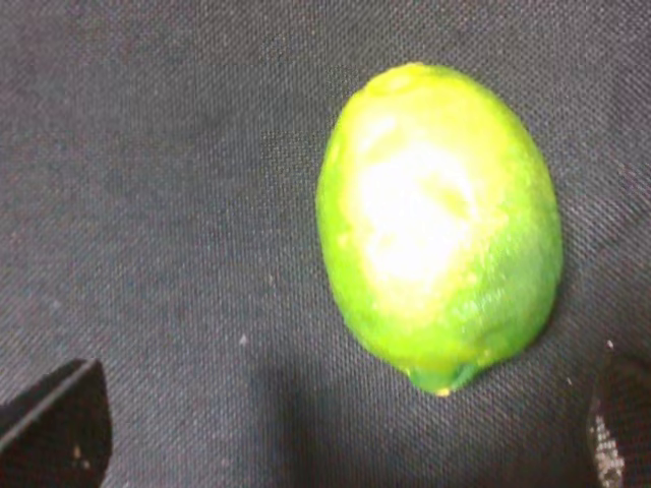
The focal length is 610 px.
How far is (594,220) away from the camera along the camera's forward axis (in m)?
0.20

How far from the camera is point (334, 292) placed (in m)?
0.16

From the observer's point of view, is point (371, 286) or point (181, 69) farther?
point (181, 69)

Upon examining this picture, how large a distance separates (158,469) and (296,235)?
3.39 inches

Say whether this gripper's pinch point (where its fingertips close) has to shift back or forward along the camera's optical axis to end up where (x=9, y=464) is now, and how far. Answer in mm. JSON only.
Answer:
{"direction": "back", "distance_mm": 34}

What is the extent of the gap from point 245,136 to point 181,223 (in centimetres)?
3.5

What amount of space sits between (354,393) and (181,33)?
13.1 centimetres

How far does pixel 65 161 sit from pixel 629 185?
181mm

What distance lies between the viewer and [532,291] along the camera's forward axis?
145mm

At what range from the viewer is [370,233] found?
146 millimetres

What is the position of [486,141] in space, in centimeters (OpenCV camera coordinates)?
(3.6, -2.5, 14.4)

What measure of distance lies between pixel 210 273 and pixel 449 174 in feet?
0.30

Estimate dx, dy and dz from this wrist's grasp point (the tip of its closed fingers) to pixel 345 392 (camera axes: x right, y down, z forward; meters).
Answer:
(0.001, 0.016, 0.072)

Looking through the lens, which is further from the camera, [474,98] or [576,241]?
[576,241]

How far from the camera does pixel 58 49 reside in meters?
0.21

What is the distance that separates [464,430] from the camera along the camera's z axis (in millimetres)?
194

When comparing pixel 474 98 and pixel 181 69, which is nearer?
pixel 474 98

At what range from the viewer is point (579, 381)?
19.3 centimetres

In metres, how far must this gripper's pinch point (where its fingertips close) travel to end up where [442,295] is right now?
0.03

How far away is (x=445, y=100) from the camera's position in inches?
5.91

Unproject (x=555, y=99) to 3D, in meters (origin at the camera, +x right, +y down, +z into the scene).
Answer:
(0.072, -0.047, 0.198)

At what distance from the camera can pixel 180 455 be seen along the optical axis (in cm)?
19.7

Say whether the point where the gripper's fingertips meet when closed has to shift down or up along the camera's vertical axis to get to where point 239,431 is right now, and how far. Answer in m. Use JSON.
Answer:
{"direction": "down", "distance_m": 0.028}

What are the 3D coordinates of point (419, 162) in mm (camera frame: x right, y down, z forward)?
(21, -20, 144)
